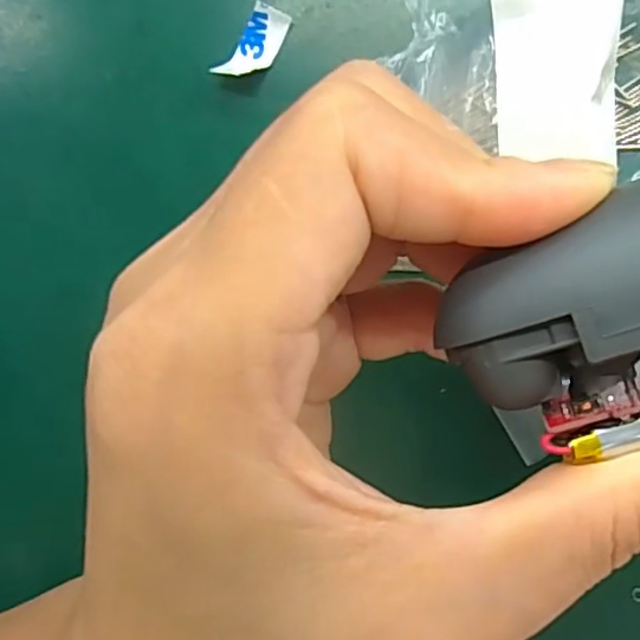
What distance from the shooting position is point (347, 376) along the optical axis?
0.146 meters

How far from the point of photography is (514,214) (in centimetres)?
9.7

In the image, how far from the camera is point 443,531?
3.99 inches

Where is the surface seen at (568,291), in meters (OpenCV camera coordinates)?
(0.037, -0.004, 0.099)

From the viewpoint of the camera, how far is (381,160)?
90 millimetres

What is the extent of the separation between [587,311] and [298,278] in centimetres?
4.2

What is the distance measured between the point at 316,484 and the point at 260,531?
0.010m

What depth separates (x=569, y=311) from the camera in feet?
0.326

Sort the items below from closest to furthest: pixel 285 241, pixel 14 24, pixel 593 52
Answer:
1. pixel 285 241
2. pixel 593 52
3. pixel 14 24

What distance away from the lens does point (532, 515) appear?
0.333 feet

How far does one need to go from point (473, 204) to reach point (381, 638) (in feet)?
0.201

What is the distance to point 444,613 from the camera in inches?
3.82

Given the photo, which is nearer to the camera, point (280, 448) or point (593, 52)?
point (280, 448)

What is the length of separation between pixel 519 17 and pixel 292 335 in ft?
0.312

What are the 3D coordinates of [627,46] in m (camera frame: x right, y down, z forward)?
(0.083, -0.073, 0.180)

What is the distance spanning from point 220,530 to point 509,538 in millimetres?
41

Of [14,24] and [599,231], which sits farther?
[14,24]

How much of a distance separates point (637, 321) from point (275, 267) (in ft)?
0.170

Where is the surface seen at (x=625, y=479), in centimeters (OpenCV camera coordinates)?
(4.6, 2.4, 10.1)

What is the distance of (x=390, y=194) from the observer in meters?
0.093

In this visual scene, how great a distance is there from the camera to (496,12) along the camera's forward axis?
14.7 centimetres

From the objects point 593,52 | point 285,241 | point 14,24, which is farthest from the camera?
point 14,24
